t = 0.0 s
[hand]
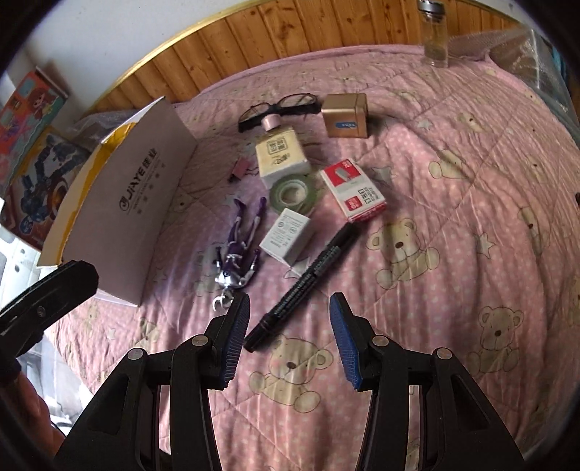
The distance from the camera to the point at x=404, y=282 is 15.7cm.
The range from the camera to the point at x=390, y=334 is 14.2cm.
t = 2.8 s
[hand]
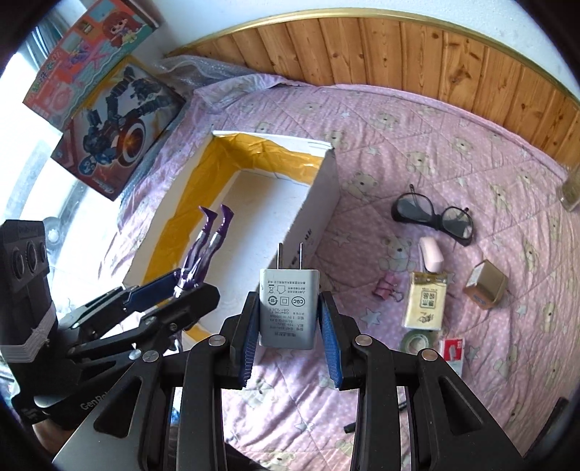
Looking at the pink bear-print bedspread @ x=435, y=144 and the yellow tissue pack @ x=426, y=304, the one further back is the pink bear-print bedspread.
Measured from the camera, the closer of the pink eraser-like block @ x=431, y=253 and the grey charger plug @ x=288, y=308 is the grey charger plug.
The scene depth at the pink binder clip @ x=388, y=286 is 28.9cm.
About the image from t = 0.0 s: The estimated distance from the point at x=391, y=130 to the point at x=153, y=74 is 74.6cm.
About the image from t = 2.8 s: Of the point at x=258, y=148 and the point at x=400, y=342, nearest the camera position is the point at x=400, y=342.
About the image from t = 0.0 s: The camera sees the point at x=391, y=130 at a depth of 23.6cm.
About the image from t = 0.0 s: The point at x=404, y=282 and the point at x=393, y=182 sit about 10.4cm from each other.
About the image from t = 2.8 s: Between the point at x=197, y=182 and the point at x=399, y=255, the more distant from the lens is the point at x=197, y=182.
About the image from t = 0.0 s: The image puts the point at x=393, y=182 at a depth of 20.4cm.
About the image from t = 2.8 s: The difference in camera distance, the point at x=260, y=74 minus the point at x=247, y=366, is 46.0cm.
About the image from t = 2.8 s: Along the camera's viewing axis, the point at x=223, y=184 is 43.3cm out.
